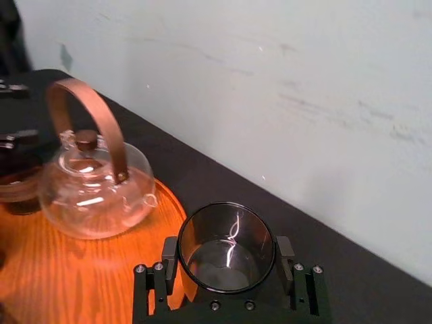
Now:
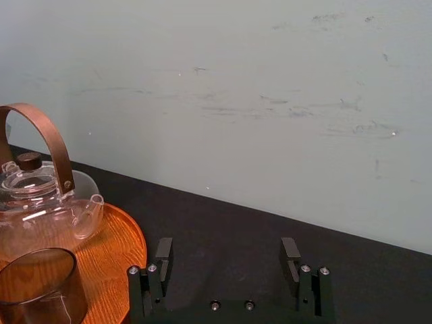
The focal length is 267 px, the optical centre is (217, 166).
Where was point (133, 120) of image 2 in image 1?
[196, 86]
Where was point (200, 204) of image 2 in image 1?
[252, 197]
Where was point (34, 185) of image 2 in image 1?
[90, 169]
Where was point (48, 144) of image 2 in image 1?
[106, 138]
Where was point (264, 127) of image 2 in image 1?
[350, 139]
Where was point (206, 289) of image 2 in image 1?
hidden
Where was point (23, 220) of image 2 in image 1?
[78, 205]
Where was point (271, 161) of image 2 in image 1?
[346, 177]
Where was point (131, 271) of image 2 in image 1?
on the gripper
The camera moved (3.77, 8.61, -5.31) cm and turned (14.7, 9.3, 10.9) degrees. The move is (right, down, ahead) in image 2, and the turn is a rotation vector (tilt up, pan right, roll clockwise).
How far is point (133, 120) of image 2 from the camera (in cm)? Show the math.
In image 1: (196, 86)
Lens distortion: small
Corrected for the turn = (196, 86) rotated by (-14.7, -9.3, -10.9) degrees = (145, 165)
Disparity in y = 165 − 120 = 45 px
Pixels from centre = 165 − 166 = -1 px
Depth = (focal length × move down − pixels from centre × move ahead) ÷ disparity = (267 × 8.61 − (-1) × (-5.31)) ÷ 45 = (2298.87 − 5.31) ÷ 45 = 2293.56 ÷ 45 = 51.0 cm
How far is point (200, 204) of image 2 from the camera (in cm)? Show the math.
In image 1: (252, 197)
Lens distortion: small
Corrected for the turn = (252, 197) rotated by (-14.7, -9.3, -10.9) degrees = (222, 266)
Disparity in y = 266 − 204 = 62 px
Pixels from centre = 266 − 166 = 100 px
Depth = (focal length × move down − pixels from centre × move ahead) ÷ disparity = (267 × 8.61 − 100 × (-5.31)) ÷ 62 = (2298.87 − (-531)) ÷ 62 = 2829.87 ÷ 62 = 45.6 cm
